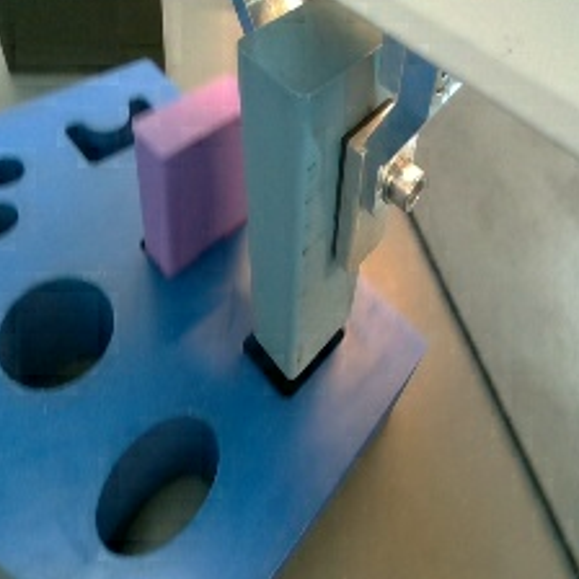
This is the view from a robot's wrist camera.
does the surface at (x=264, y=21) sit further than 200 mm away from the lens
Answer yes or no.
No.

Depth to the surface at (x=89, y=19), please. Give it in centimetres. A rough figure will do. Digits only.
32

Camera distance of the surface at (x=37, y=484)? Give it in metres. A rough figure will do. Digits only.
0.14

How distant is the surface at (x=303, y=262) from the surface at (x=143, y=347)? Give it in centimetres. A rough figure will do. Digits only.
8

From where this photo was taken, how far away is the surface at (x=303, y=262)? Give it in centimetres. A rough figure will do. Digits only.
14

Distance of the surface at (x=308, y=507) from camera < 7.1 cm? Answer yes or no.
No.

